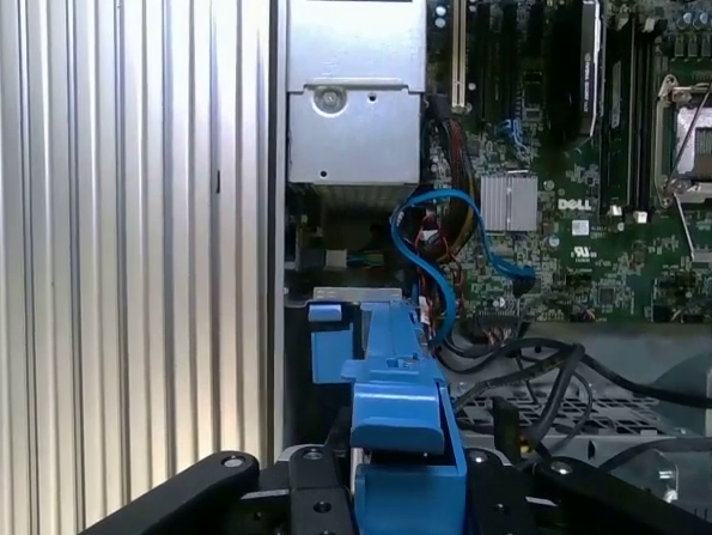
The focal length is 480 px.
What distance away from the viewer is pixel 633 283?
1.233ft

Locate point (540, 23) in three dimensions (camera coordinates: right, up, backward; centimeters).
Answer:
(14.1, 18.7, -36.7)

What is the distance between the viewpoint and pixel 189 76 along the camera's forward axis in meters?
0.383

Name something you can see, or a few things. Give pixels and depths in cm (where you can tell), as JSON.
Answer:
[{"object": "blue carrier", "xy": [403, 407], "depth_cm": 10.8}, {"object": "blue disk wire", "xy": [420, 260]}]

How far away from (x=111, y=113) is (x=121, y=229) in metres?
0.094

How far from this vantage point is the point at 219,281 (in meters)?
0.384

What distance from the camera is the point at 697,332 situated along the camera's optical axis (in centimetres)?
38.6

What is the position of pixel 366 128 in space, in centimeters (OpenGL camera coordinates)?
(0.5, 6.5, -22.6)

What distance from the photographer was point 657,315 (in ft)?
1.230

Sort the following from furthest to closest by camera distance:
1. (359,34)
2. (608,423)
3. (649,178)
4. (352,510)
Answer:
(649,178)
(608,423)
(359,34)
(352,510)

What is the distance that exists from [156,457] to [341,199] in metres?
0.273

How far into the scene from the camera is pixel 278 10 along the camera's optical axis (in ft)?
0.720

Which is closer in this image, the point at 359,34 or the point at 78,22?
the point at 359,34

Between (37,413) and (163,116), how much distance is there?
26.4 centimetres

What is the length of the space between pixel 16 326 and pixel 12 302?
0.065 feet

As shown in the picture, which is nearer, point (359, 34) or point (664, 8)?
point (359, 34)

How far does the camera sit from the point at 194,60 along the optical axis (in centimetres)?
38.3

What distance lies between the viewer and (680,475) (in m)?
0.296
